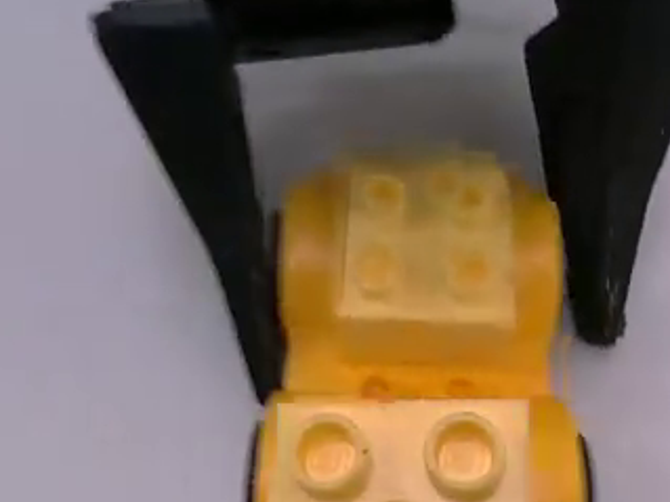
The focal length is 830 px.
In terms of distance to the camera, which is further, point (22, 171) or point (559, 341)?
point (22, 171)

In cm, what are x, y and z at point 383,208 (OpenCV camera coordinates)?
(0.8, -0.7, 13.8)

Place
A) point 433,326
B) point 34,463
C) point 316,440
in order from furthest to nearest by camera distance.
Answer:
1. point 34,463
2. point 433,326
3. point 316,440

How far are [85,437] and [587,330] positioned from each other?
10.9 cm

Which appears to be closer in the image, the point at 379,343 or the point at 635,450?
the point at 379,343

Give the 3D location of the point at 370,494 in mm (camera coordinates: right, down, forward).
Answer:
(4, 29, 97)

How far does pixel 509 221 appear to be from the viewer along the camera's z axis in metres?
0.136

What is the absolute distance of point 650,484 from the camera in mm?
163

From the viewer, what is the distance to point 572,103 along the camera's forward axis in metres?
0.160

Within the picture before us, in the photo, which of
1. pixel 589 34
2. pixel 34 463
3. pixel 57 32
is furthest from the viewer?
pixel 57 32

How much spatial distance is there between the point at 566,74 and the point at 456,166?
39 millimetres

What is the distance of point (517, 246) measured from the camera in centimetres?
13.4

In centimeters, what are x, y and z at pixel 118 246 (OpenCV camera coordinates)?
(-5.1, -0.1, 20.0)

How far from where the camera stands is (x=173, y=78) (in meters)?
0.139

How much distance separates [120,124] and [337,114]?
5.6 centimetres

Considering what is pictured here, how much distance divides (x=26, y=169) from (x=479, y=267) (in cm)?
13.1

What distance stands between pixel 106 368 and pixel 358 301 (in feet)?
0.250

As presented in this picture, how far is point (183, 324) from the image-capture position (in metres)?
0.188

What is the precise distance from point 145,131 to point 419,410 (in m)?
0.070

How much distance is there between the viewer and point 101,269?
196 millimetres

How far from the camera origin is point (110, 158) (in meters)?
0.214

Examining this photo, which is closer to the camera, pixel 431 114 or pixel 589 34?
pixel 589 34

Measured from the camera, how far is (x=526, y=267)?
5.19 inches
